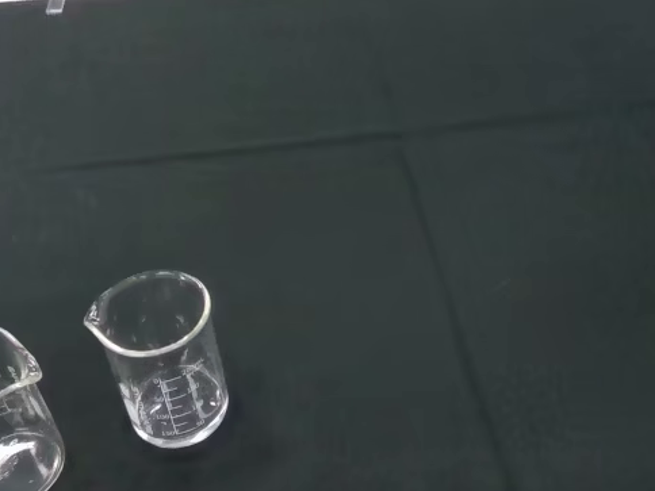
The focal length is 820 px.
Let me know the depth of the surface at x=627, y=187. approximately 68.1 cm
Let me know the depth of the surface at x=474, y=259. approximately 62.8 cm
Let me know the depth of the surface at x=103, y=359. approximately 57.3 cm
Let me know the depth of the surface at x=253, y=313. approximately 59.8 cm
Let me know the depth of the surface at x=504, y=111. approximately 76.8 cm
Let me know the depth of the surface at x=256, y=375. approximately 55.6 cm
